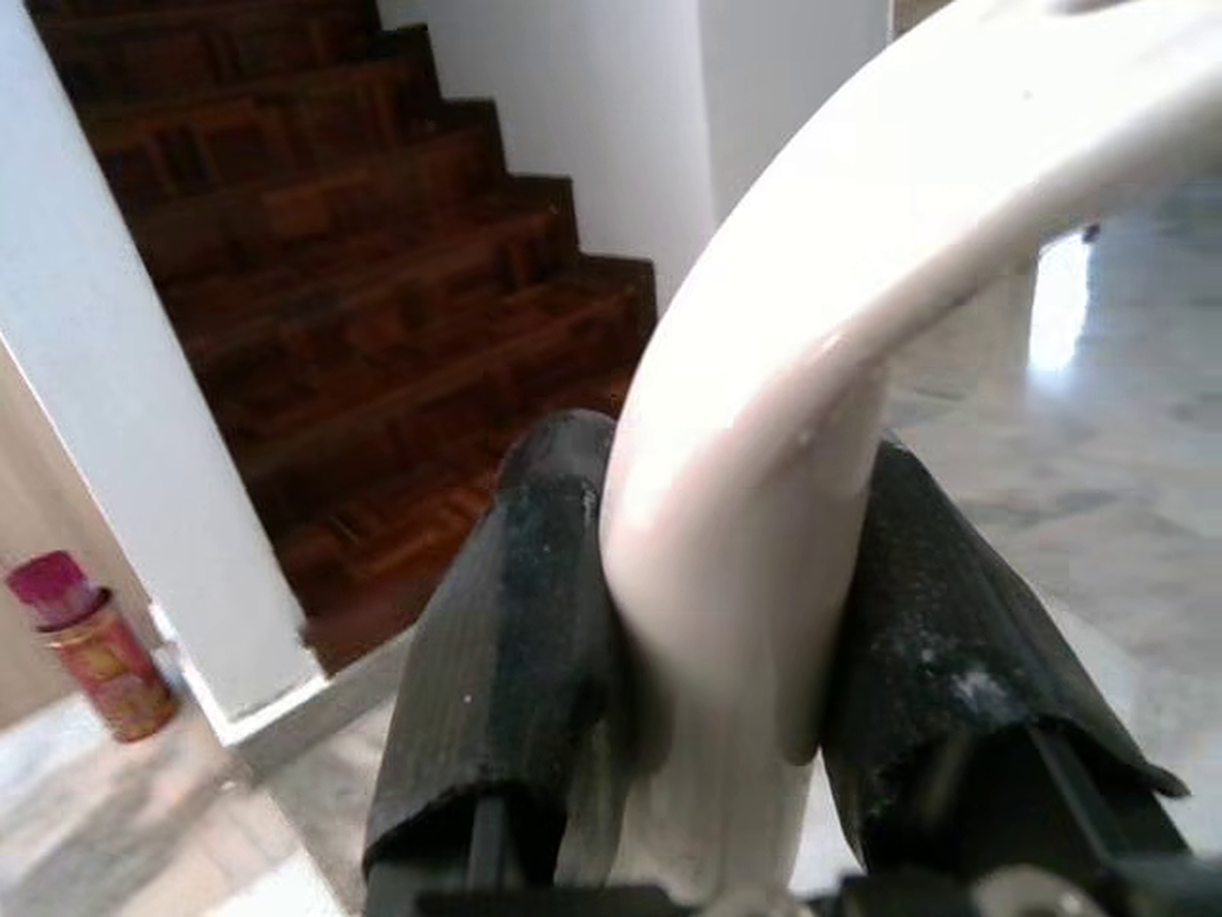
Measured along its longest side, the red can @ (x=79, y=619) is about 308 mm.
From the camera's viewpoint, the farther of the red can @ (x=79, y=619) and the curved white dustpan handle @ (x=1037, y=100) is the red can.
